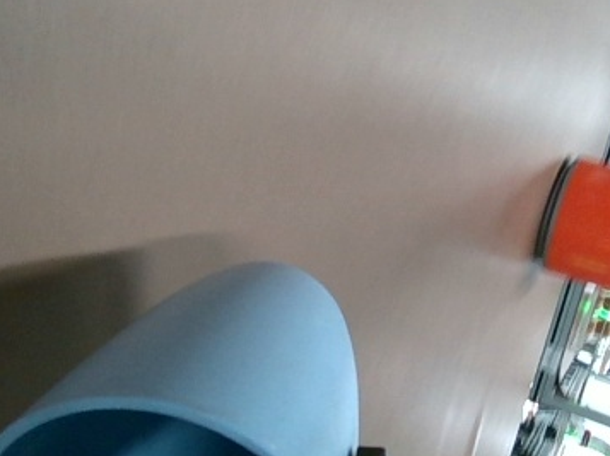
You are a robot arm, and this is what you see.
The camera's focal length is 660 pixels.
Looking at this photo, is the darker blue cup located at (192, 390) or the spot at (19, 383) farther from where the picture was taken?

The spot at (19, 383)

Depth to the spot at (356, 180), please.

35.9 cm

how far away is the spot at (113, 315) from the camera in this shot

22.7 cm

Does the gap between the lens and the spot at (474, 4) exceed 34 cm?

Yep

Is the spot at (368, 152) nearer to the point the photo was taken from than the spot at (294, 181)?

Nope

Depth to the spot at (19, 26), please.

17.2 cm

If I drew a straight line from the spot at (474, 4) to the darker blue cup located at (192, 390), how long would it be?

39.4 cm

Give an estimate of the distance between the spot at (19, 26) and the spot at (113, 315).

9.6 cm

